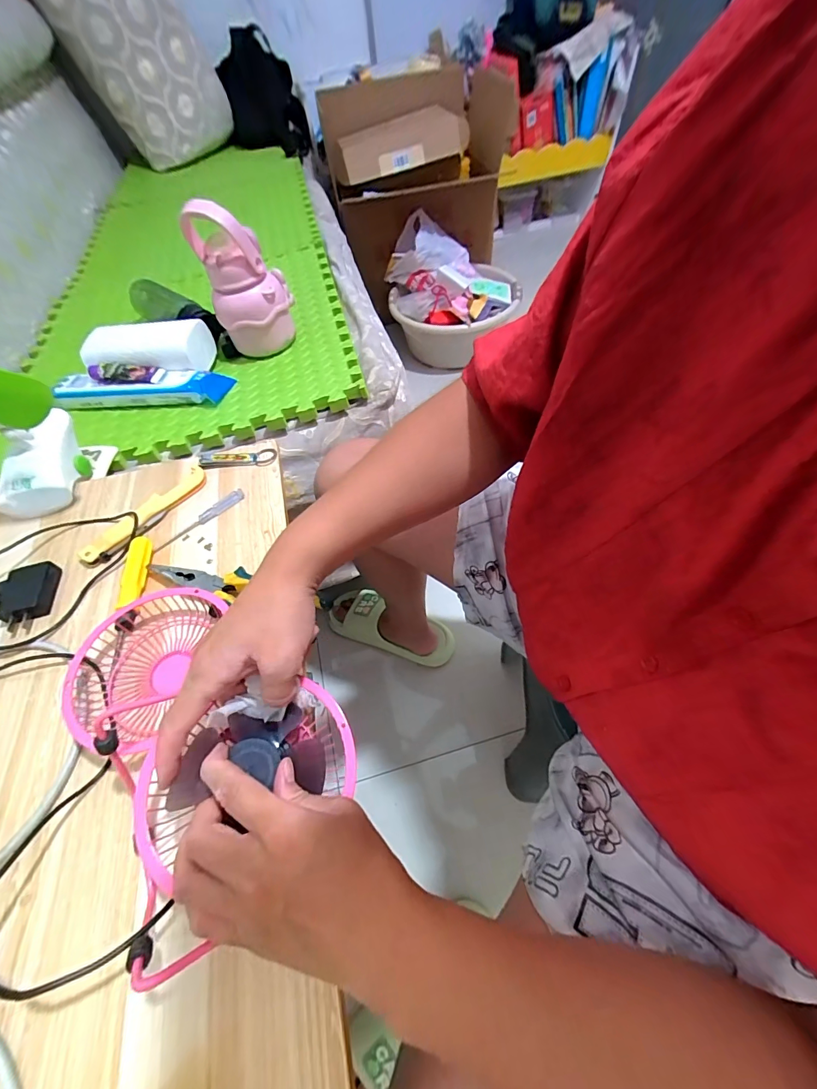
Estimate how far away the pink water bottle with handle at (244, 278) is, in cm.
63.4
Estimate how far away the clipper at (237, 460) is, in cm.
49.8
